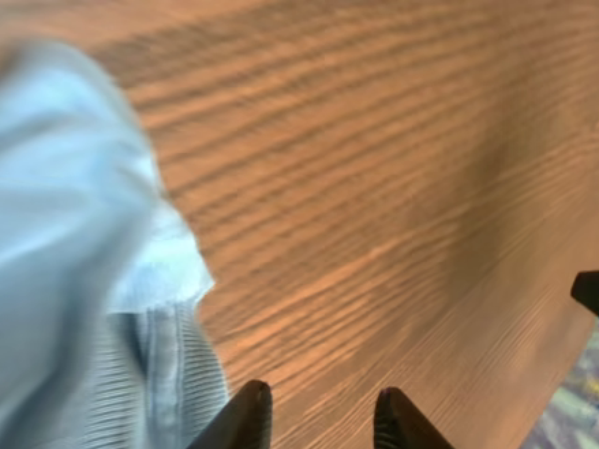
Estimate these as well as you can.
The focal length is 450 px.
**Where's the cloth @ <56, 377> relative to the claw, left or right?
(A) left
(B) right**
A

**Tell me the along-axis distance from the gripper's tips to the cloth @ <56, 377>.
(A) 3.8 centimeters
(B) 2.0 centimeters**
B

